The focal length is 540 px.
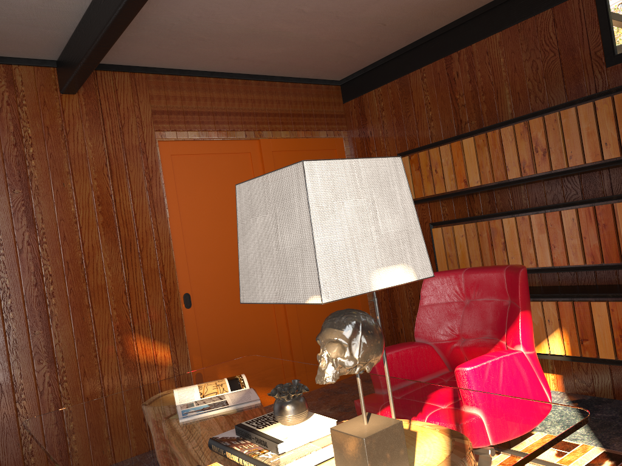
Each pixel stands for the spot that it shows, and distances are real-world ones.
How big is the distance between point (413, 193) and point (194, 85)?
179 cm

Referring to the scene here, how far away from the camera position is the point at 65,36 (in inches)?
121

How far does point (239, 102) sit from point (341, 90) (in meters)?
1.07

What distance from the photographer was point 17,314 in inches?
124

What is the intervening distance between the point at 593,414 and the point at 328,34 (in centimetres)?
286

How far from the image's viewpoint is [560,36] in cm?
322

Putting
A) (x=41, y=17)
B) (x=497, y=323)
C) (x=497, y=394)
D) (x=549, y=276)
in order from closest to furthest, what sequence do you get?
(x=497, y=394) < (x=497, y=323) < (x=41, y=17) < (x=549, y=276)

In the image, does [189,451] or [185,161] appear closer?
[189,451]

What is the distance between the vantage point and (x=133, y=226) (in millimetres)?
3597

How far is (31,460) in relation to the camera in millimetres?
3113

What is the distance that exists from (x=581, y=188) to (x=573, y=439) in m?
1.43

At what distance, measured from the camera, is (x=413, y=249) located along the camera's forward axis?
3.82ft

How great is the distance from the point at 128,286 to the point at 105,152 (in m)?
0.89

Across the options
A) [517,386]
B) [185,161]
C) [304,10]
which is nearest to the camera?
[517,386]

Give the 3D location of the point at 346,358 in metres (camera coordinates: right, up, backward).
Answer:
(0.08, -0.27, -1.16)

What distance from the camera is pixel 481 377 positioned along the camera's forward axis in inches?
79.4

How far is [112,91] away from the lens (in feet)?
11.8

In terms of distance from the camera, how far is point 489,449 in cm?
133

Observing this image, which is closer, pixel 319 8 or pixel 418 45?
pixel 319 8

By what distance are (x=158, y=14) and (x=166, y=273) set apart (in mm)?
1659

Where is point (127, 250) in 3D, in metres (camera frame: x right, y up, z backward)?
(-1.21, -0.11, -3.56)

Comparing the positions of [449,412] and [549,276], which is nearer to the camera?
[449,412]

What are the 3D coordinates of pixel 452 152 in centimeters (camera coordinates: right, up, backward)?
(93, 53, -355)
